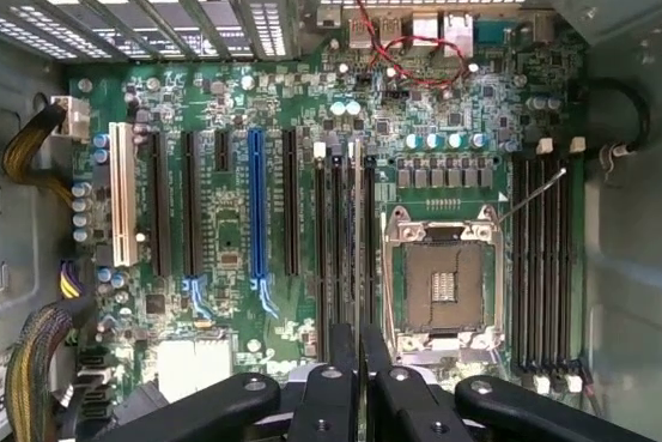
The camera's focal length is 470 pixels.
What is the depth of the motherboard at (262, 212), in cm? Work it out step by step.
Physical size ≈ 31.6 cm
Edge pixels: (73, 220), (581, 199)
Size in pixels = √((581 − 73)² + (220 − 199)²) = 508 px
Distance = focal length × physical size ÷ size in pixels = 470 × 31.6 ÷ 508 = 29.2 cm
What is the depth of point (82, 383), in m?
0.28
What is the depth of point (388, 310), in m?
0.30
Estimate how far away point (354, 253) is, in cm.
29.2
